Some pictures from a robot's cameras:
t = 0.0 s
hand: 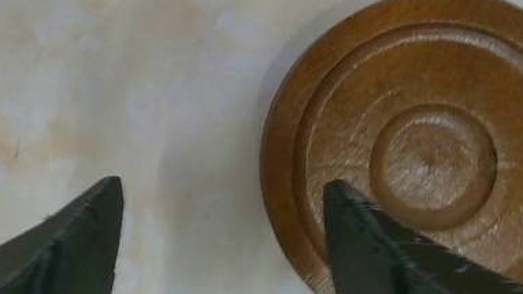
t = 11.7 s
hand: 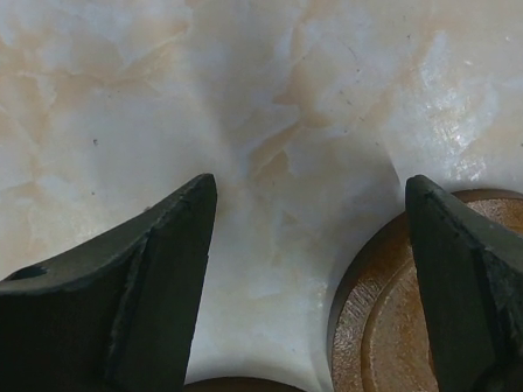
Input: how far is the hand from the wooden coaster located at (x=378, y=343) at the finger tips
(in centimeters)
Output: 5.8 cm in a straight line.
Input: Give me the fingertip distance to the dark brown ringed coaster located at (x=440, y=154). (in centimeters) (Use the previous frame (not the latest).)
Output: I estimate 7.3 cm.
